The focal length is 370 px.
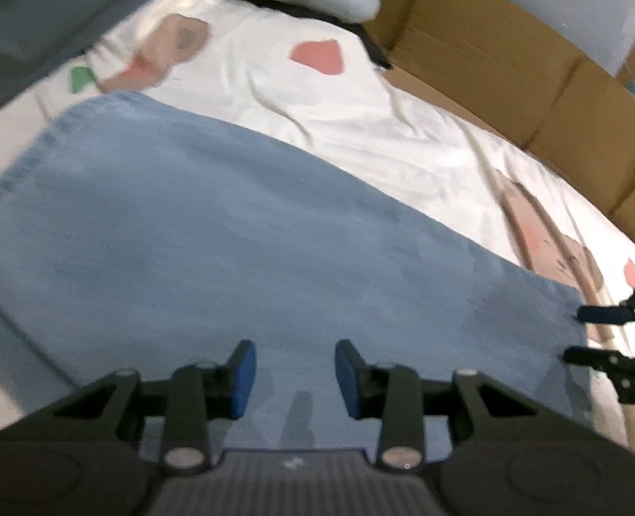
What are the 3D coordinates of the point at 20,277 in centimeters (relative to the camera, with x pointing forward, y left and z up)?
(16.1, 17.3, -1.3)

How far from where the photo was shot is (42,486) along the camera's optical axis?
0.126 ft

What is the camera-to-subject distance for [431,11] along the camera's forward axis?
452 mm

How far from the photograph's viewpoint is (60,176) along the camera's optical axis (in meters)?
0.20

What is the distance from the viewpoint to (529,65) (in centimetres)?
44.1

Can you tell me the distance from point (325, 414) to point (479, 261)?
0.19 metres

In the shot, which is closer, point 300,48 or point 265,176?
point 265,176

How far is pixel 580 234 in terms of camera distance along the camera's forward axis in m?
0.37

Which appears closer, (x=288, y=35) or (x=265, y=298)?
(x=265, y=298)

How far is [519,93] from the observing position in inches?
18.68

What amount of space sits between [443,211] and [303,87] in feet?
0.62

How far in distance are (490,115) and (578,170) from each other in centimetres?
17.7

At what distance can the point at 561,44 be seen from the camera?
0.39 meters

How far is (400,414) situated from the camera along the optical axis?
7.3 centimetres

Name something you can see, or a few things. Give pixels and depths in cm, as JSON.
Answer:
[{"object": "folded light-blue denim garment", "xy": [223, 250], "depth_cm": 22.4}]

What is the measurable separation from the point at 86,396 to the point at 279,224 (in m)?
0.19

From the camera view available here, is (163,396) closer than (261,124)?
Yes

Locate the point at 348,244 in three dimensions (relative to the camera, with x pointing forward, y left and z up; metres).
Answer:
(0.255, -0.022, 0.010)
